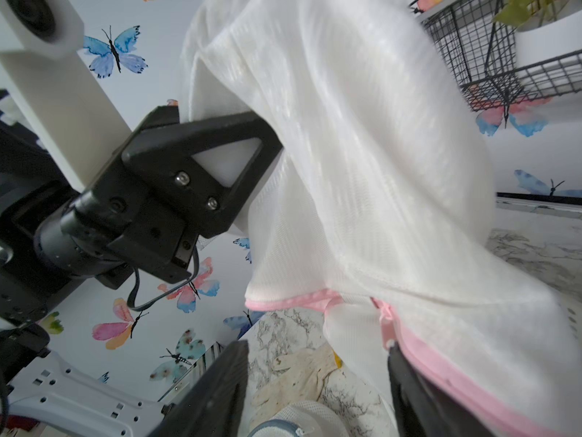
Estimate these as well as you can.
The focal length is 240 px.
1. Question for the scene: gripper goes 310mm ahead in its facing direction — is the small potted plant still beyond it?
no
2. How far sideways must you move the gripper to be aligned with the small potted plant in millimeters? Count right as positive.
233
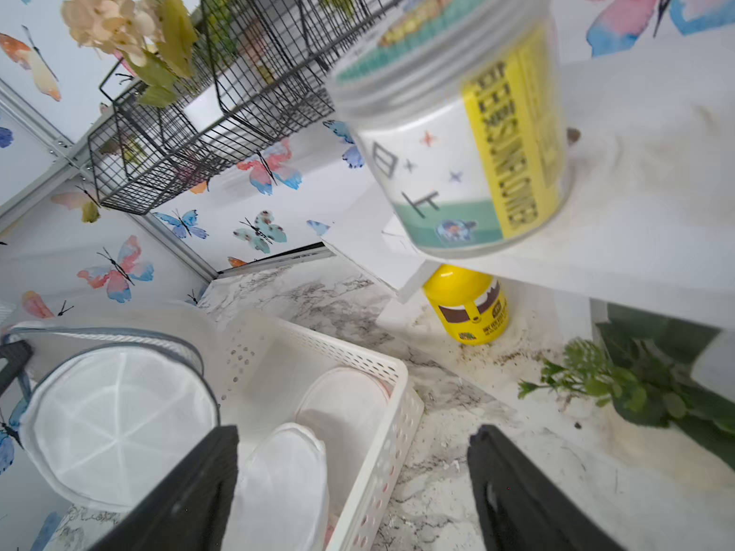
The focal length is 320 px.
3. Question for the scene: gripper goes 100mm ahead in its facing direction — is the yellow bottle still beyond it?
yes
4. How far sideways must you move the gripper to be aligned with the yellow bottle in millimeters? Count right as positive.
110
